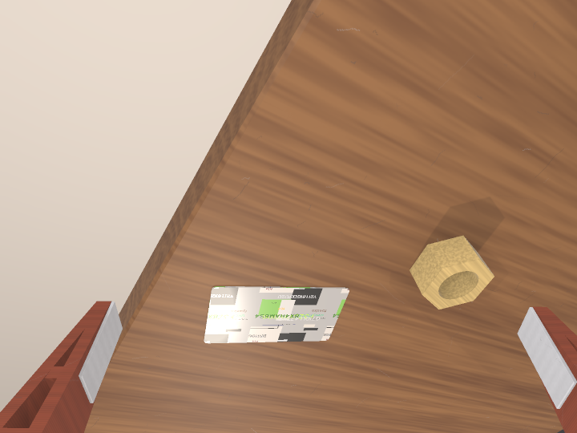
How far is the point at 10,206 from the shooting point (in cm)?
127.7

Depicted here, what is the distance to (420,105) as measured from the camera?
204 millimetres

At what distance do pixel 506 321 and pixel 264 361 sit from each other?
0.610ft

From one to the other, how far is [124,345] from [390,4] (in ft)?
0.786

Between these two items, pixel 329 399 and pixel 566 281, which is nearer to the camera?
pixel 566 281

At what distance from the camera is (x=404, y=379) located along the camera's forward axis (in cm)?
36.8

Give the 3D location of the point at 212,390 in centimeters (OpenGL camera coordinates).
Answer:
(-5.6, -12.9, -32.8)

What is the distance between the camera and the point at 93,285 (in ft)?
5.011

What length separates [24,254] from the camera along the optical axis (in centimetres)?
139.4

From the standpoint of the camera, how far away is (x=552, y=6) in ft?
0.607

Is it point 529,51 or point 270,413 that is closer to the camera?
point 529,51

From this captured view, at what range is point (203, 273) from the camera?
249 mm

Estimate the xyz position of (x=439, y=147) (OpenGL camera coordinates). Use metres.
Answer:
(0.075, 0.034, -0.222)

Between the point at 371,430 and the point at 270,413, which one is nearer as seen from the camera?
the point at 270,413

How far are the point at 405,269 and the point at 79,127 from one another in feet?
3.648

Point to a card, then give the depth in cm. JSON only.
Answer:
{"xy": [272, 313], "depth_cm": 28.2}

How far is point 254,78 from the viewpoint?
8.00 inches

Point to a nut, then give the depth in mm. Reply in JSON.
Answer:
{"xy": [447, 264], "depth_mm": 252}

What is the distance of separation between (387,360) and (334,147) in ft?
0.666
